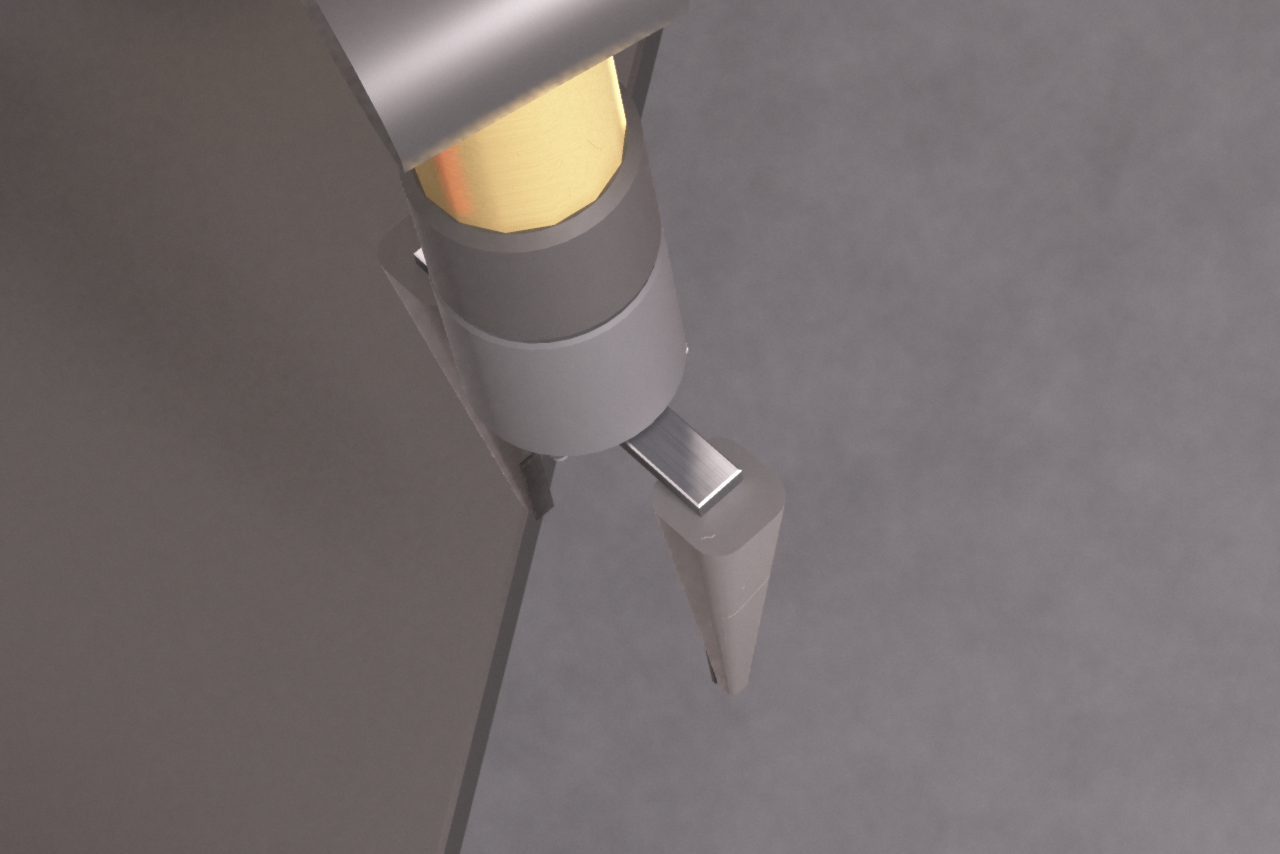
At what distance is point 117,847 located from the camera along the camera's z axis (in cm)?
118.0

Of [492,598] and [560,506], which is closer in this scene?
[492,598]

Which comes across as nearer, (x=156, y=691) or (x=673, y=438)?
(x=673, y=438)

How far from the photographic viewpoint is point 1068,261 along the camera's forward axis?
188.2cm

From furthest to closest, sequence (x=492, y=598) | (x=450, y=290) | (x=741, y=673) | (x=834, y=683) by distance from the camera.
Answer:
(x=834, y=683)
(x=492, y=598)
(x=741, y=673)
(x=450, y=290)

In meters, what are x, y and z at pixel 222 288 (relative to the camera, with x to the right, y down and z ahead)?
(-0.138, -0.046, 1.234)

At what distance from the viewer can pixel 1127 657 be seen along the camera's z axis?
1817 millimetres

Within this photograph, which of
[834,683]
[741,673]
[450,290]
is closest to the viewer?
[450,290]

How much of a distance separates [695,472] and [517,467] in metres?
0.132

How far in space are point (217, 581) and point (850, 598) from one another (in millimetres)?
681

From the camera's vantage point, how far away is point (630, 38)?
2.626ft

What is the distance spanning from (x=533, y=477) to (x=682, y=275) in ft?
2.787

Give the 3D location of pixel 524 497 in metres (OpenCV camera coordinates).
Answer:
(-0.033, 0.020, 1.067)

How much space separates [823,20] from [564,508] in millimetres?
292

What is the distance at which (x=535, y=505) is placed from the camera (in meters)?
1.069

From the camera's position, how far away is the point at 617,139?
0.850m

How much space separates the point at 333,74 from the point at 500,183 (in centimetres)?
43.1

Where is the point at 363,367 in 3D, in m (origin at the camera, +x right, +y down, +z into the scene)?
(-0.090, -0.019, 1.221)

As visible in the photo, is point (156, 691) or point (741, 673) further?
point (156, 691)

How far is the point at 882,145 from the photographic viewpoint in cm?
191.1

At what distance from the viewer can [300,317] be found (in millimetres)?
1228

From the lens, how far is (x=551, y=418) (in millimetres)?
917

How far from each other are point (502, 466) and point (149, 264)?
0.231 meters
